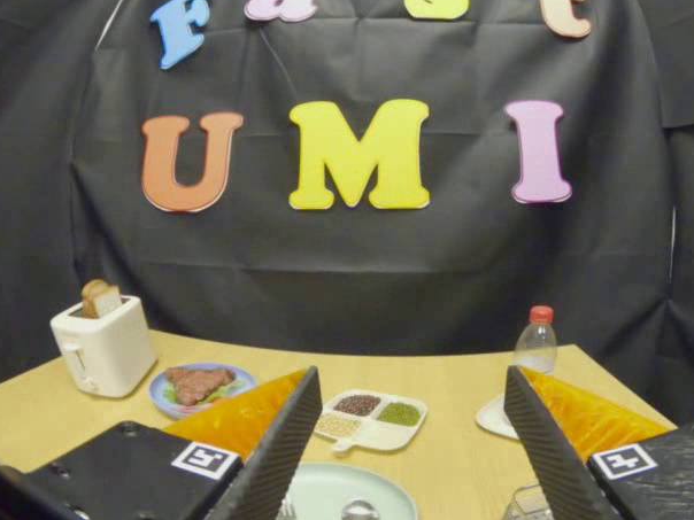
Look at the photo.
The wooden table near (462, 466) has a depth from the camera of 0.401 m.
Between the bottle near (537, 340) and the food plate near (200, 387), the one that comes first in depth is the bottle.
When the divided dish near (371, 418) and pixel (544, 8) are compared by distance to the camera, the closer is the divided dish near (371, 418).
